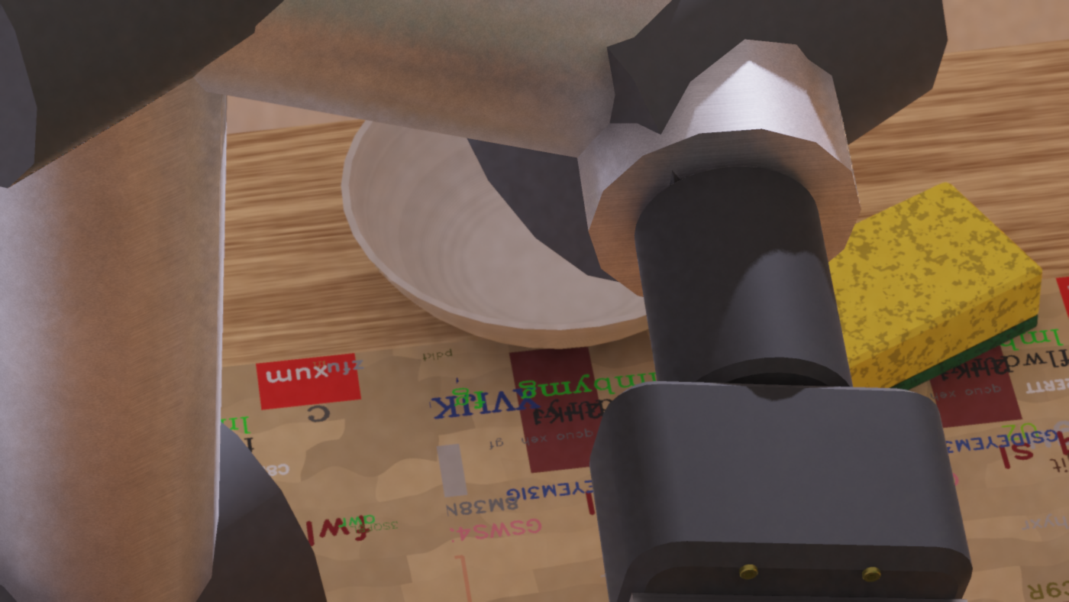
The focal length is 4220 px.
Question: Please estimate how far the sponge located at (929,289) lies from the spot at pixel (996,232). Use centimetres. Digits only.
Answer: 4

Question: Can you tell how far the sponge located at (929,289) is from the camera (centimetres)? Digits only.
Answer: 164

Question: Checking: how far is the spot at pixel (618,163) from my camera right now (centimetres)? Digits only.
Answer: 121

Question: Now find how far the spot at pixel (963,317) is from the spot at pixel (750,101). Use centimetres. Digits only.
Answer: 45

Question: I'd like the distance from the camera to the spot at pixel (827,394). Use centimetres. Digits only.
Answer: 116

Question: Is the spot at pixel (963,317) less than 98 cm out from the lens? Yes or no?
Answer: No

Question: Is the spot at pixel (72,364) more than 82 cm from where the picture was taken? Yes or no?
Answer: Yes

